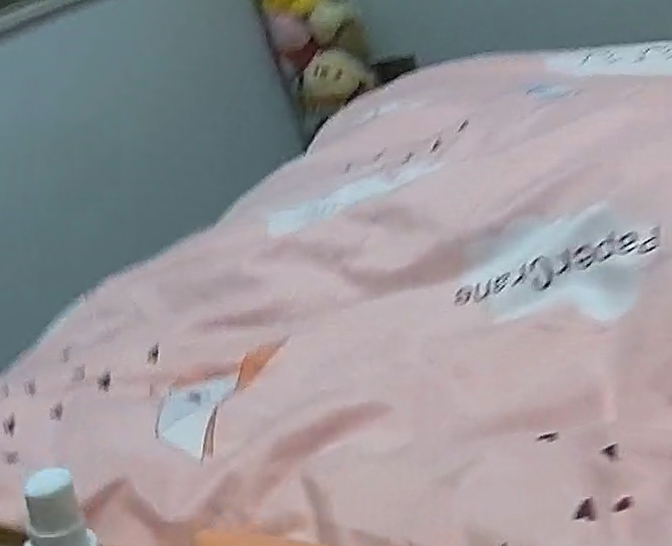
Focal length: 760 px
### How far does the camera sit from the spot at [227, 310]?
~661 mm

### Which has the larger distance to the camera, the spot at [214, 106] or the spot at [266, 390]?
the spot at [214, 106]

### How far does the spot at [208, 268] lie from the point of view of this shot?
~721 mm

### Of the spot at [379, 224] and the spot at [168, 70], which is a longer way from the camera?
the spot at [168, 70]

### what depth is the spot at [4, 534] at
~264 mm

